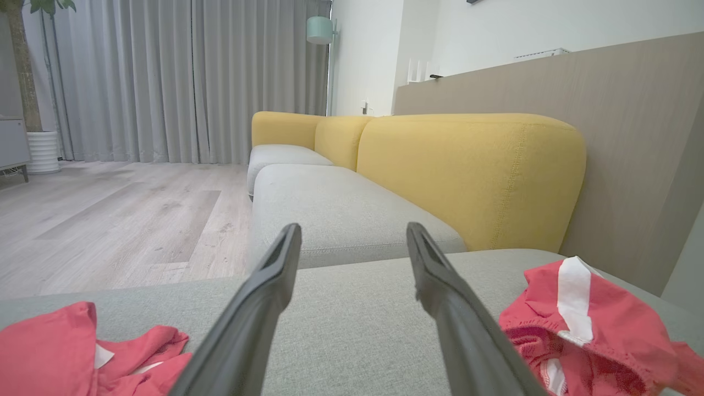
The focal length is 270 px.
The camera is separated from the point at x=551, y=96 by 86.3 cm.
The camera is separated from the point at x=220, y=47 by 296.4 cm.
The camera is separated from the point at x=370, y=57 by 217.1 cm.
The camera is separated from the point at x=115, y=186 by 201.8 cm.
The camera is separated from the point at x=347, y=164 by 177.8 cm.
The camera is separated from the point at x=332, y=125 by 213.3 cm.
